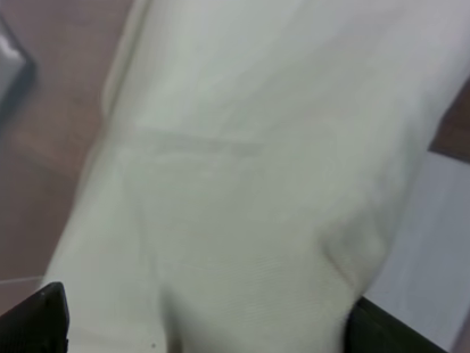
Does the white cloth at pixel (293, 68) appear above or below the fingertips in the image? above
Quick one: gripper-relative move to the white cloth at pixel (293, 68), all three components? 4.0 centimeters right, then 4.1 centimeters up, then 10.3 centimeters forward
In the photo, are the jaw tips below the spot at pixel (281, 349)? no
